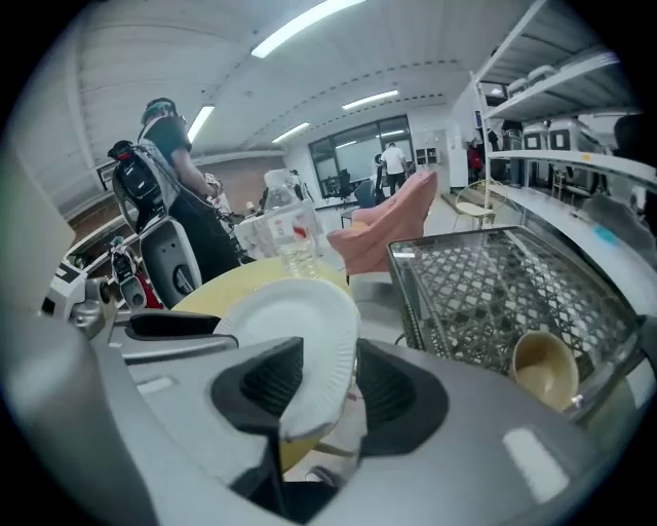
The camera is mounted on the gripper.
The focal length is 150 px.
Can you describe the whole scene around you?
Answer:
You are in a bright indoor room with long ceiling lights, white shelving on the right and a glassed area at the back. Near your gripper there is a white plate, a yellow table with a clear bottle, a pink chair-like object and a dark patterned rack with a tan cup in it. One person with gear on their back stands on the left, and another in a white top is farther away.
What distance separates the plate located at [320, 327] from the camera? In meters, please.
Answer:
0.12 metres.
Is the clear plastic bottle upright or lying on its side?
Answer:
Upright
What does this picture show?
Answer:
It shows your gripper at a white plate by a round yellow table, with a dark patterned rack holding a cup nearby and people in the room beyond.
